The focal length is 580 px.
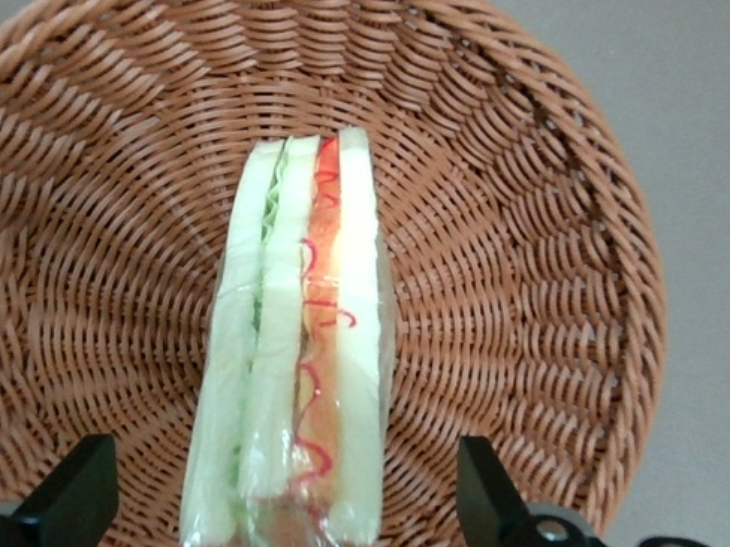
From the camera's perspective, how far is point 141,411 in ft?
0.817

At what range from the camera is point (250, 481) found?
14.0 centimetres

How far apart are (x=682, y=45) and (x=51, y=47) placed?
271 mm

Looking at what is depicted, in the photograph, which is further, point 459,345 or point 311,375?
point 459,345

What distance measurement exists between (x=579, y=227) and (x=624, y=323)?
1.58 inches

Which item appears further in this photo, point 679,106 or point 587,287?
point 679,106

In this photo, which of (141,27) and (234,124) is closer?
(141,27)

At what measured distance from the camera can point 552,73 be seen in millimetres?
209

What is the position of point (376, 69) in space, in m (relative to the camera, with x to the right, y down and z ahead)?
(0.004, -0.083, 0.234)

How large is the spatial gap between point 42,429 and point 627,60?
311mm

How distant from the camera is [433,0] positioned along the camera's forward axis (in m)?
0.201

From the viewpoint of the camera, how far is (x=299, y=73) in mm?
238

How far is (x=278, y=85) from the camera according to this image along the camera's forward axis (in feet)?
0.785

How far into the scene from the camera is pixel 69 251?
23.9cm

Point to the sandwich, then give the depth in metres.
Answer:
(293, 356), 0.155 metres

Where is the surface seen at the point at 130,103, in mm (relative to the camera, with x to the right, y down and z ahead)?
(-96, -70, 232)

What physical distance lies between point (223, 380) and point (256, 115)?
0.129m

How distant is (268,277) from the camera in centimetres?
16.7
